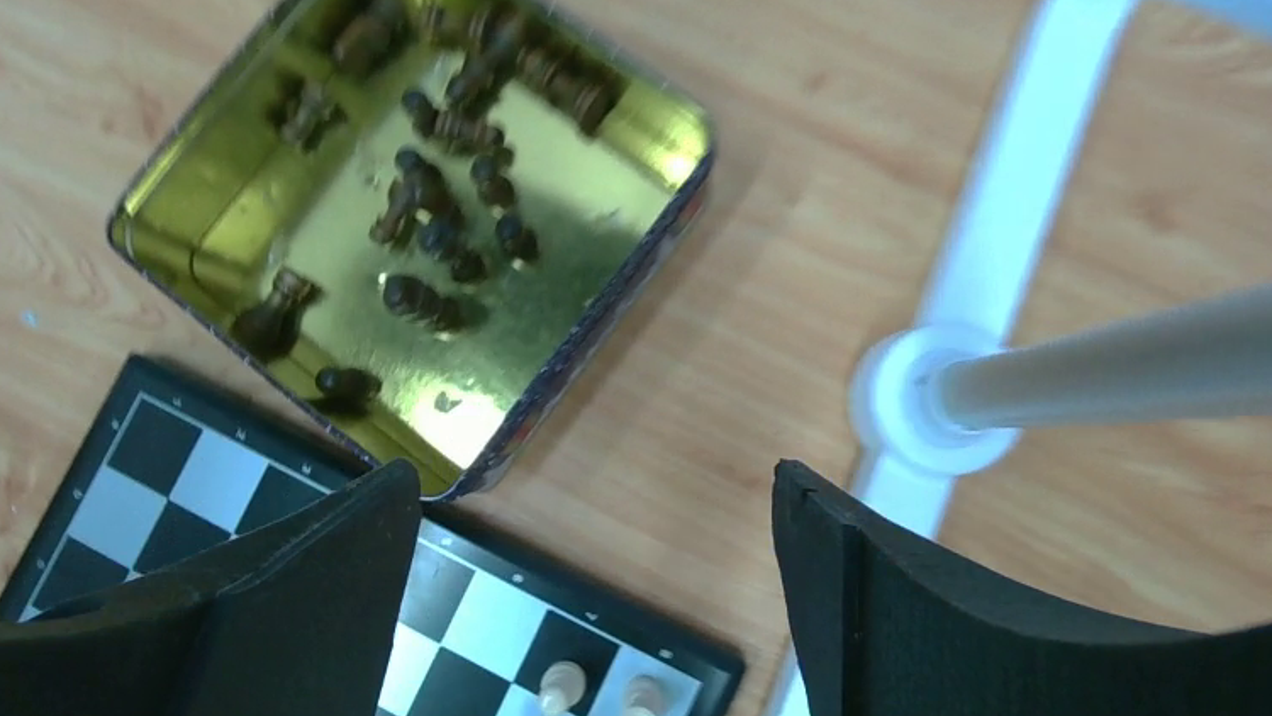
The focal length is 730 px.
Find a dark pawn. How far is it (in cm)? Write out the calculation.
Position in the image: (267, 324)
Edges: (249, 350), (310, 281)
Size in pixels = √((310 - 249)² + (350 - 281)²) = 92 px
True size ≈ 3.7 cm
Distance from the camera = focal length · true size / size in pixels = 730 · 3.7 / 92 = 29.4 cm
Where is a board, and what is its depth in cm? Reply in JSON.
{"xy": [187, 472], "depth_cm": 29.6}
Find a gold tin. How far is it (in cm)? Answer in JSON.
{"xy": [256, 197], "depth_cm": 32.0}
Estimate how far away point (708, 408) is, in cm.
30.0
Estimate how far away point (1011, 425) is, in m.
0.217
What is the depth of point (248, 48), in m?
0.273
